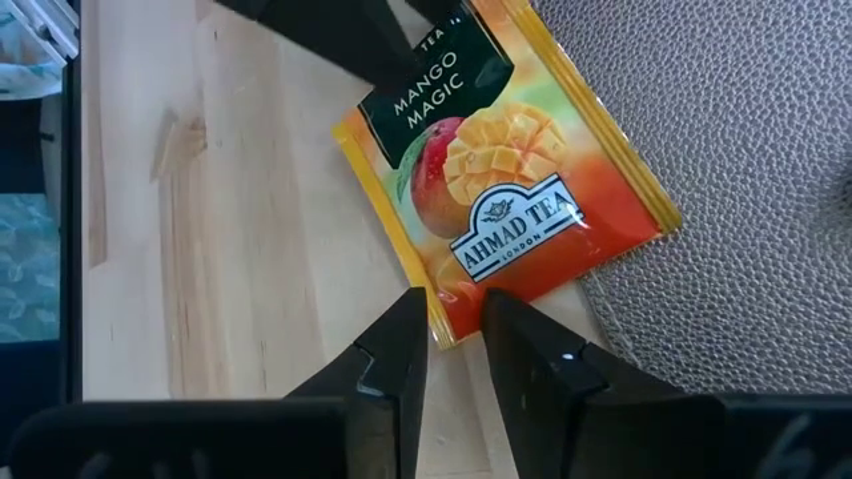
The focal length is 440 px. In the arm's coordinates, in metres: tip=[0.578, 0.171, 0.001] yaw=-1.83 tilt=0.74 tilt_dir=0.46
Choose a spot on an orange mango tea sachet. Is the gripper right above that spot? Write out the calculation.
Orange mango tea sachet: pixel (513, 188)
Where the gripper would land: (465, 313)
Offset right in the image: about 0.015 m
Offset up in the image: about 0.028 m
Image right, in the arm's axes = (cos(yaw), sin(yaw)) = (cos(-1.83), sin(-1.83)) = (-0.256, -0.967)
Image up, in the arm's axes = (-sin(yaw), cos(yaw)) = (0.967, -0.256)
Move = offset right * image right + offset up * image up = 0.015 * (-0.256, -0.967) + 0.028 * (0.967, -0.256) = (0.023, -0.022) m
Target = tip + move = (0.578, 0.171) + (0.023, -0.022) = (0.601, 0.149) m
Distance to move = sqrt(0.023^2 + (-0.022)^2) = 0.032 m
Lined up (within 0.02 m)? 0.032 >= 0.02, so no
